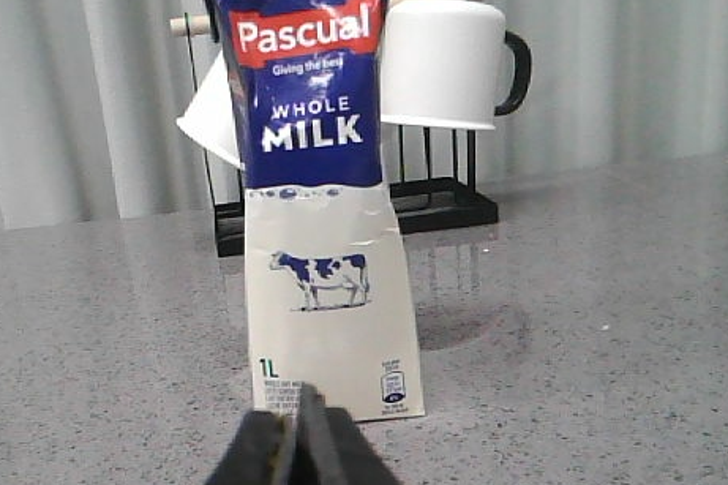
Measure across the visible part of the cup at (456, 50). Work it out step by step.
Real span ≈ 8.5 cm
Edge pixels: (451, 126), (460, 0)
Apparent span = √((460 - 451)² + (126 - 0)²) = 126 px
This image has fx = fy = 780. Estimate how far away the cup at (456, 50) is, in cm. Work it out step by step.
Distance from the camera = focal length · real span / apparent span = 780 · 8.5 / 126 = 52.6 cm
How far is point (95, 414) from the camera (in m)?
0.377
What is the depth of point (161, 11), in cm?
74.0
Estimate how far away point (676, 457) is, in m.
0.296
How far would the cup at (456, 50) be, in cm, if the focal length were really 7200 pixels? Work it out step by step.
Distance from the camera = focal length · real span / apparent span = 7200 · 8.5 / 126 = 485.7 cm
